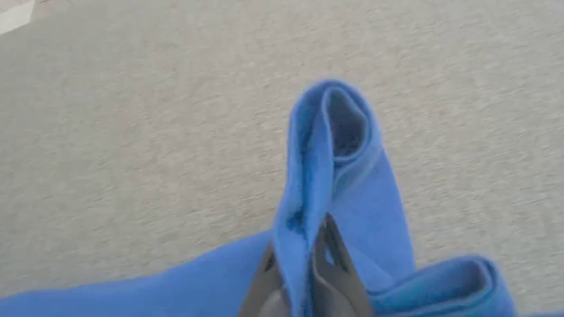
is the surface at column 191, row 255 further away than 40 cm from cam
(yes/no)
No
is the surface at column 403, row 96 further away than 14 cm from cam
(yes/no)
Yes
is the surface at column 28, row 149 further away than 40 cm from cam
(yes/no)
No
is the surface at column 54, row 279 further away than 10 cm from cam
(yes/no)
Yes
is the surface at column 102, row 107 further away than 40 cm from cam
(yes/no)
No
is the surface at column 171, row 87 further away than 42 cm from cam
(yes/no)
No
